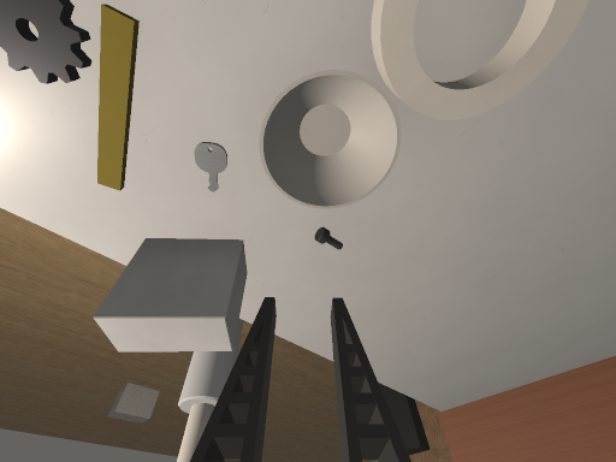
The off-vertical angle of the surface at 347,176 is 35 deg.
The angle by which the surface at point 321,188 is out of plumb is 32 deg.
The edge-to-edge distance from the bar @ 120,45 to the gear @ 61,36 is 8 mm.
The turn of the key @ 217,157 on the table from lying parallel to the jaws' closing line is 81 deg.
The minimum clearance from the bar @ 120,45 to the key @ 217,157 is 47 mm.
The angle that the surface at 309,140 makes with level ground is 1 deg.
